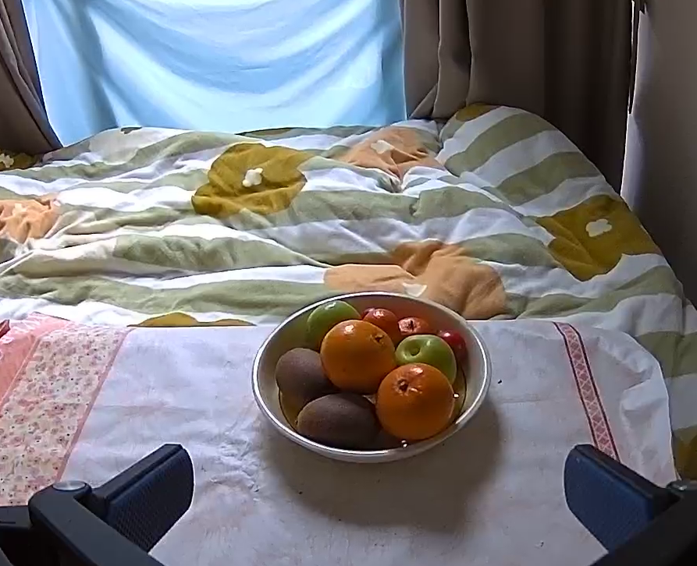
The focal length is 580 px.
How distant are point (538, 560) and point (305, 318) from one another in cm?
30.4

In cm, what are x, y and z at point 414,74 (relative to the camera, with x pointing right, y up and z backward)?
(16.7, 54.7, -144.9)

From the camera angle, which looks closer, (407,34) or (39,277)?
(39,277)

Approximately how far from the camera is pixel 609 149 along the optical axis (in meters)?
1.464

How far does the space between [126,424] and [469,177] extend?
37.76 inches

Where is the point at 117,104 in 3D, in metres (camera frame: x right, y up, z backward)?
(-0.736, 0.575, -1.693)

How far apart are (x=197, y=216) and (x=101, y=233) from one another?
0.207 meters

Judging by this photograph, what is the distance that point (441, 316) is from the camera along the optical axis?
537mm

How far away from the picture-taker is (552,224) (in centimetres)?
105.9

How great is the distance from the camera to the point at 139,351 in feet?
1.880

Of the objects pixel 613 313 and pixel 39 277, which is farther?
pixel 39 277

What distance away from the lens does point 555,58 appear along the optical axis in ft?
4.497

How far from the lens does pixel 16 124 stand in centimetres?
156.0

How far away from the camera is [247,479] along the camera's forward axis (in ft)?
1.428

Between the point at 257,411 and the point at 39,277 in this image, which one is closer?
the point at 257,411

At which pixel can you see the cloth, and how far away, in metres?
(225,458), 0.454 metres

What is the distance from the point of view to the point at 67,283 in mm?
1030

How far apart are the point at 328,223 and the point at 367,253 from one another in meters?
0.100
